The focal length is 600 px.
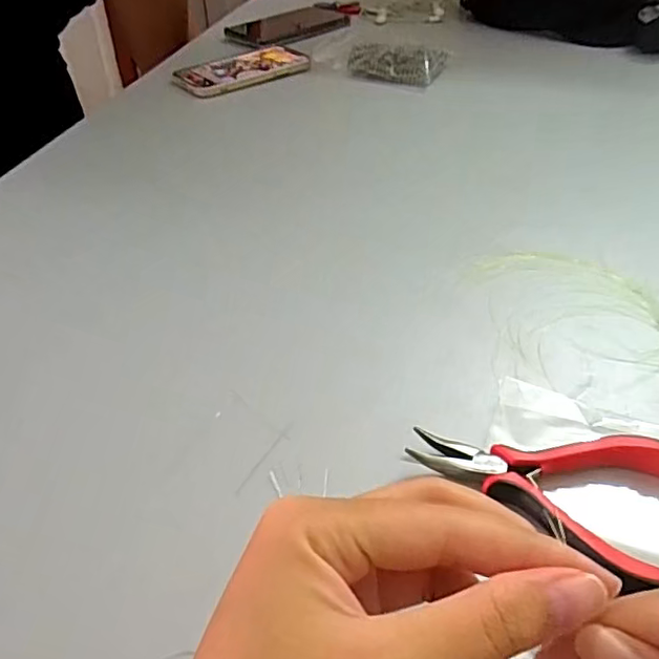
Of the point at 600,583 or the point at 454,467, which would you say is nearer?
the point at 600,583

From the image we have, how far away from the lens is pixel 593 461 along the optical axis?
10.45 inches

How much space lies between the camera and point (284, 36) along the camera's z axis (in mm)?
755

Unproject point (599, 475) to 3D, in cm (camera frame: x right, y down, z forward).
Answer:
(12.0, 6.5, 26.8)

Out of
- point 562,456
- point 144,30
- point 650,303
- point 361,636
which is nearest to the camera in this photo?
point 361,636

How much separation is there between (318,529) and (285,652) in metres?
0.028

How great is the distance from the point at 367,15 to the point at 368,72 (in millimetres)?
233

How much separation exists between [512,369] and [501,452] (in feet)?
0.214

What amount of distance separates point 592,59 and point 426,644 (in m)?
0.746

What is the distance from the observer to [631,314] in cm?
35.9

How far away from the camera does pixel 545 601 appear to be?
0.460ft

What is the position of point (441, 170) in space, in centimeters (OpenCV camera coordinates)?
(11.6, -16.5, 62.3)

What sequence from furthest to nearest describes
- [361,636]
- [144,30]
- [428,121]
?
[144,30] > [428,121] > [361,636]

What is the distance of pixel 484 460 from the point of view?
0.879ft

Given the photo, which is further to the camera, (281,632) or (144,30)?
(144,30)

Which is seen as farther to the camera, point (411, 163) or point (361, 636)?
point (411, 163)

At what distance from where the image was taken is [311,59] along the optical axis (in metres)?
0.675

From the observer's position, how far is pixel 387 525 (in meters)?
0.152

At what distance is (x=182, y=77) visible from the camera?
635mm

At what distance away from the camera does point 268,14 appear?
0.826 metres

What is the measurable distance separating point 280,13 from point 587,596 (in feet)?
2.852

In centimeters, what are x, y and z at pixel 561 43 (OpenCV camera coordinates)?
(29.1, -35.8, 75.3)
